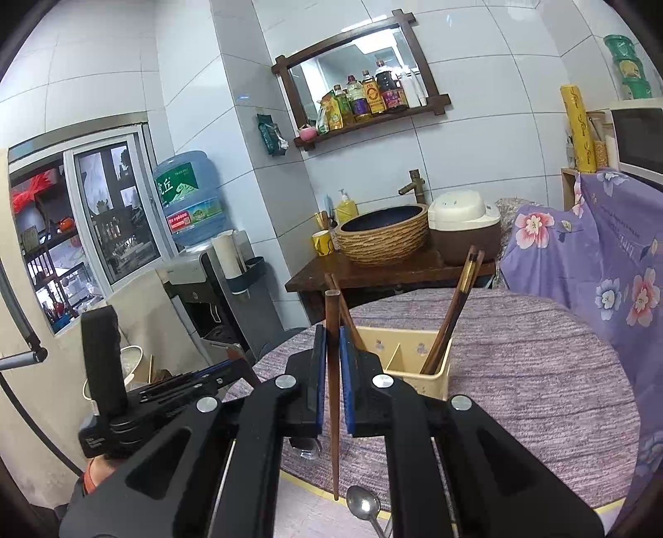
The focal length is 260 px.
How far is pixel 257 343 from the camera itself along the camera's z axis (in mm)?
1072

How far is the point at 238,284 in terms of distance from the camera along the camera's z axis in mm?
923

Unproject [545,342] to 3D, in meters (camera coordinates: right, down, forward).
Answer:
(0.384, 0.135, 0.324)

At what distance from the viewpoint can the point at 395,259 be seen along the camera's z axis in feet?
2.828

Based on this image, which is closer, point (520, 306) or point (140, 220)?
point (520, 306)

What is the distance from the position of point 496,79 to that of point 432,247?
851 millimetres

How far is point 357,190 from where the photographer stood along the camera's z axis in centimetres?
121.6

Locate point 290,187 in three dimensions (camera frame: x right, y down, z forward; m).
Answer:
(-0.193, -0.375, 1.140)

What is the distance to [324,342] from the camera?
0.112 metres

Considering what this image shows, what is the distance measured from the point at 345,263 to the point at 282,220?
326mm

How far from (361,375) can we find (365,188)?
47.13 inches

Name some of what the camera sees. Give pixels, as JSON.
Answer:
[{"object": "long brown chopstick", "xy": [332, 397]}]

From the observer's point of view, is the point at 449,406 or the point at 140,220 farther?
the point at 140,220

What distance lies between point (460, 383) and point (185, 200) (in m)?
1.037

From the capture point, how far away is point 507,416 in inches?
9.86

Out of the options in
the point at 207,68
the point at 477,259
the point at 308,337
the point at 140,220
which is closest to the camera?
the point at 477,259

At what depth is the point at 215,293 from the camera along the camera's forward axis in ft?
2.983

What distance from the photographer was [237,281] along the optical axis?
36.17 inches
